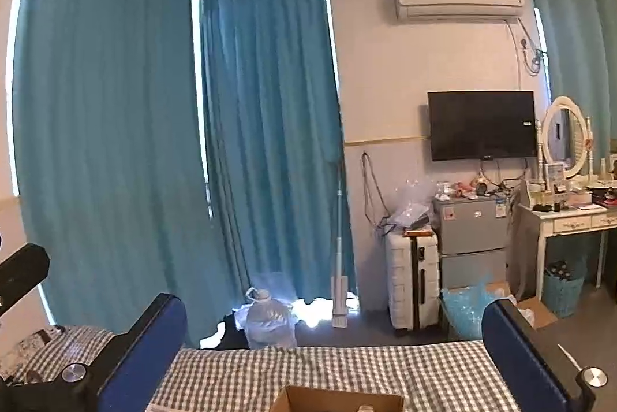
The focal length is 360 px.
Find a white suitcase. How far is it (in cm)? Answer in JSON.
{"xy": [411, 256], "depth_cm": 188.1}
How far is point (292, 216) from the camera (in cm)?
239.3
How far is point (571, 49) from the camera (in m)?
1.86
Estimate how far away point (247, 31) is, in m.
2.24
